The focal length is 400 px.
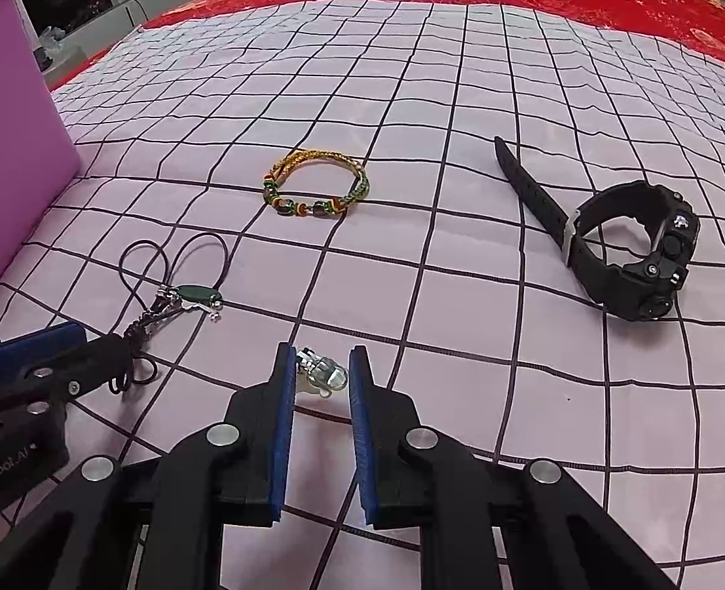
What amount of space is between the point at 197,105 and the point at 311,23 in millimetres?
219

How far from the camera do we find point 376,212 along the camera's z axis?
0.209 metres

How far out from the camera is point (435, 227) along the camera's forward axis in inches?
7.85

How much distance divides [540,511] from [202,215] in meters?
0.220

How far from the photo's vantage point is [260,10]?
1.657 ft

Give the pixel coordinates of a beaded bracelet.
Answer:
[315, 193]

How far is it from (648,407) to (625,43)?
0.486 metres

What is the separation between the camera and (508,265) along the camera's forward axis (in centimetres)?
18.3

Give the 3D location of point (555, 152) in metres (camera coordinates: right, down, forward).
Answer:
(0.129, -0.091, 0.232)

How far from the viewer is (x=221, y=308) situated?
18.3 cm

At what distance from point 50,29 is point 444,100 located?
188.0 centimetres

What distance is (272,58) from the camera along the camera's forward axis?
35.0 centimetres

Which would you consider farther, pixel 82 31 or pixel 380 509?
pixel 82 31

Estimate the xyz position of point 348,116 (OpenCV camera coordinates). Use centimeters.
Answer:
(-0.8, -12.7, 26.7)

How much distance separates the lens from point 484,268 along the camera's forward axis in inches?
7.20

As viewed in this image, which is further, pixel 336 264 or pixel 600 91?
pixel 600 91

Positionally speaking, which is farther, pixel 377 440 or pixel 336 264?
pixel 336 264

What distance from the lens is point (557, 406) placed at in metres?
0.143
